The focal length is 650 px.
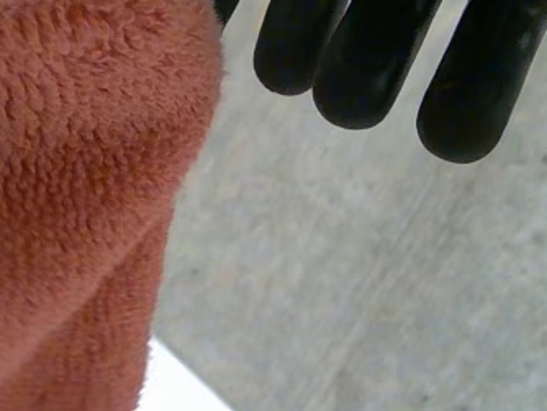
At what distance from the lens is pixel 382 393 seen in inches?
26.29

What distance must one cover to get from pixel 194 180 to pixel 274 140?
11.3 centimetres

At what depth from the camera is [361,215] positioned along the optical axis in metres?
0.685

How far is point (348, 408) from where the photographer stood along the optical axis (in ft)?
2.236

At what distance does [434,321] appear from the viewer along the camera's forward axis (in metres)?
0.650

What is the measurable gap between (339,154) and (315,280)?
138mm

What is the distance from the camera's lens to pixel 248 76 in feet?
2.455

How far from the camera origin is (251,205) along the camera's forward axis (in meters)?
0.739

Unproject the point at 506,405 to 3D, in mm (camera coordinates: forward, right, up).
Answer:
(620, 216, -183)

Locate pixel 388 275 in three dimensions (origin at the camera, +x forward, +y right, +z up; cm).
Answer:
(67.1, 11.7, -7.0)

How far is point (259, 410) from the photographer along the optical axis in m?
0.721

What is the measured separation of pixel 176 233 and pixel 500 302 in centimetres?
36.9

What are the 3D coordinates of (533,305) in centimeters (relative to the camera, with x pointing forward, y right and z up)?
(61.4, 24.0, -9.2)

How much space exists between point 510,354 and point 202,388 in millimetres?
320

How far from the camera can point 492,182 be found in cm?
63.3

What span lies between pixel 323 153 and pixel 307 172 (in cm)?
2.8

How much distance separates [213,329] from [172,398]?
0.101 m

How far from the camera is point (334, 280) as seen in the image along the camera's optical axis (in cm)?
69.4
